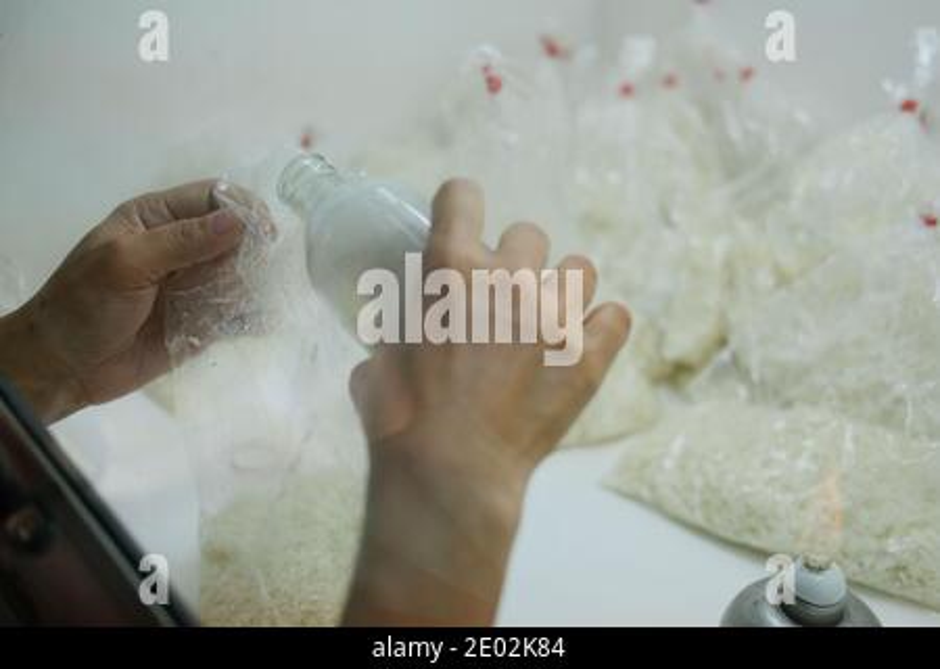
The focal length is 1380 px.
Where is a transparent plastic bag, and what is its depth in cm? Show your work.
Pixel: (268, 423)
Opposite edges: (247, 172), (285, 624)
Size in pixels = sqrt((285 - 247)**2 + (624 - 172)**2) = 454 px
Real size ~ 18.0 cm
Depth = focal length * real size / size in pixels = 1380 * 18.0 / 454 = 54.7 cm
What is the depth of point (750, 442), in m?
0.682
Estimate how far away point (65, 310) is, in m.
0.548
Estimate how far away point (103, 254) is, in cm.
53.9
